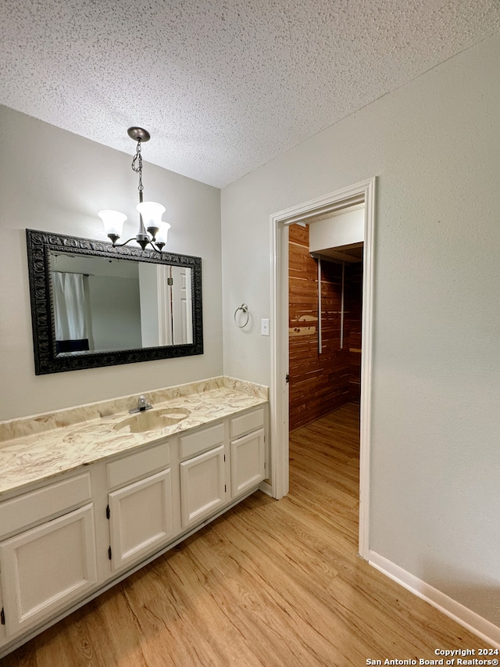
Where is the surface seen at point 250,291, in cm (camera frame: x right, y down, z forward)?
(0, -34, 219)

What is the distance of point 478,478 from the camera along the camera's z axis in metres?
1.21

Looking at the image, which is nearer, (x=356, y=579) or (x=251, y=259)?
(x=356, y=579)

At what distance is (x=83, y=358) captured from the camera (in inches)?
66.9

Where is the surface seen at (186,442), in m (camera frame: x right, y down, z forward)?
(-0.38, 0.65, 1.63)

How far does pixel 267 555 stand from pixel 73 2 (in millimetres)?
2673

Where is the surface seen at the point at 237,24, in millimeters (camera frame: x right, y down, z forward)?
(-49, -1169, 1038)

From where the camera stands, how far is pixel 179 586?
1.45m

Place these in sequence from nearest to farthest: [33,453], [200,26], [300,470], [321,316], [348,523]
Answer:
1. [200,26]
2. [33,453]
3. [348,523]
4. [300,470]
5. [321,316]

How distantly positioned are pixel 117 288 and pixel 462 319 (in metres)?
1.95

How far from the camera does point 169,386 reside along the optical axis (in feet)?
6.93

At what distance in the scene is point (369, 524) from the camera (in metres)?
1.57

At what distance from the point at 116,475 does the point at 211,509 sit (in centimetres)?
73

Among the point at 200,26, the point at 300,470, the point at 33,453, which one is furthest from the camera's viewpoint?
the point at 300,470

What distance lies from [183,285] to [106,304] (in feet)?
1.96

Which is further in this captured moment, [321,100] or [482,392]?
[321,100]

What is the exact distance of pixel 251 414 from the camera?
6.58 feet

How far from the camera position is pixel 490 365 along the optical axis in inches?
45.6

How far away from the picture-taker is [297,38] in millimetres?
1093

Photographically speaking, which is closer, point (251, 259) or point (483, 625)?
point (483, 625)

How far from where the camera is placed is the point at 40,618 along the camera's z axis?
1173mm

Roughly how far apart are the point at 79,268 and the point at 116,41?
1094 millimetres

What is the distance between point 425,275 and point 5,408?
7.40 feet
